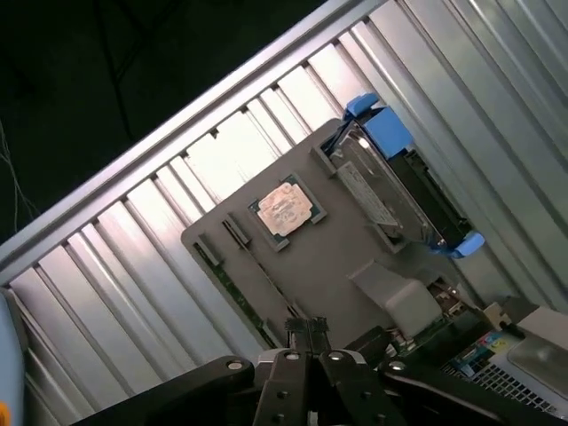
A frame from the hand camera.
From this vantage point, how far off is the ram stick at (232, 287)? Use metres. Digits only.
0.351
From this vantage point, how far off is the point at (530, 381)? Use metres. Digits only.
0.270
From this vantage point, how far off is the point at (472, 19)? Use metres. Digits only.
0.365
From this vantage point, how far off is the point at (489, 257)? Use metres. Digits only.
0.367
